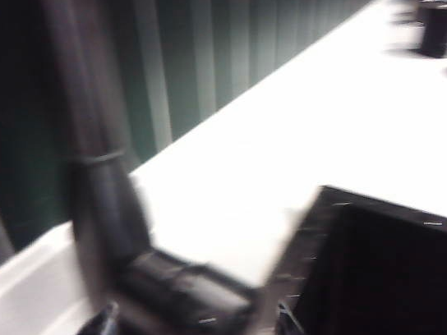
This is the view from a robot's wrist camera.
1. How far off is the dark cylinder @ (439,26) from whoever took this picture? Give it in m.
Maybe 0.798 metres.
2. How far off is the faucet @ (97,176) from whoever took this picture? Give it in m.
Maybe 0.155 metres.
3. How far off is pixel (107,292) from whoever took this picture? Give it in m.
Maybe 0.178 metres.
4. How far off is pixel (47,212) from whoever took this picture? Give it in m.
Maybe 0.243 metres.
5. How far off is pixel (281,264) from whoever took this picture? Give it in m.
Maybe 0.290 metres.
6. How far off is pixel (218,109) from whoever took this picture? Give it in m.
Maybe 0.411 metres.
